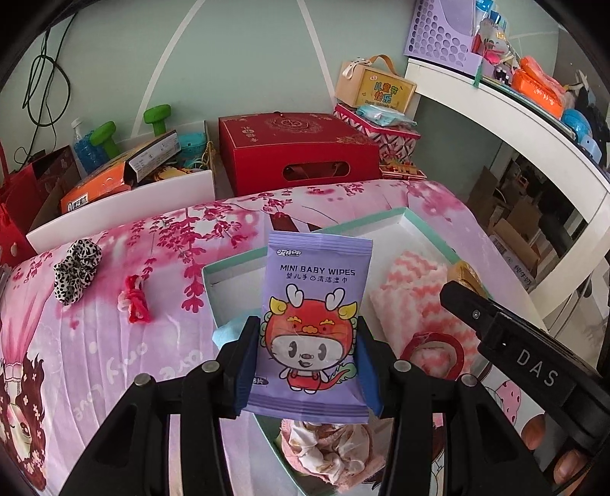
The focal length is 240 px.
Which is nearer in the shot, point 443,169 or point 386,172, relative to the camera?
point 386,172

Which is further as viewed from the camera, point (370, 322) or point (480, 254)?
point (480, 254)

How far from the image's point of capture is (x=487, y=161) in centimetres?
115.6

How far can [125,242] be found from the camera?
261 millimetres

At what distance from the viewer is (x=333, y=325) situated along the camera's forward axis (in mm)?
101

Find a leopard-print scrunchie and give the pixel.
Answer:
(76, 269)

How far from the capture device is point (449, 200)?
0.42m

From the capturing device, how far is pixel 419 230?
320 mm

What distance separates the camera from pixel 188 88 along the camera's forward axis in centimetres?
41.5

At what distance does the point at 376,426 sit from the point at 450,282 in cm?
14.0

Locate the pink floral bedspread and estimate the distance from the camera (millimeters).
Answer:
[126,343], 181 millimeters

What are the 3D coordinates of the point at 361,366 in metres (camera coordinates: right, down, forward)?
(0.024, 0.044, 0.091)

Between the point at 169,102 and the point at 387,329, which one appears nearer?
the point at 387,329

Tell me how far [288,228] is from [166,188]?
0.665 ft

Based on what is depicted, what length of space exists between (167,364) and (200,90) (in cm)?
60.7

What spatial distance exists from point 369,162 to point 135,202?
484mm

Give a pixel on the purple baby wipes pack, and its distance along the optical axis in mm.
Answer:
(314, 324), 101 mm

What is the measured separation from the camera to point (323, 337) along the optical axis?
0.328 feet

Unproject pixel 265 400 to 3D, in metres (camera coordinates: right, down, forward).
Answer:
(-0.017, 0.062, 0.093)

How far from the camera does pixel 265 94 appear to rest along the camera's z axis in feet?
1.69

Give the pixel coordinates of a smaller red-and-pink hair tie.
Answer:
[133,301]
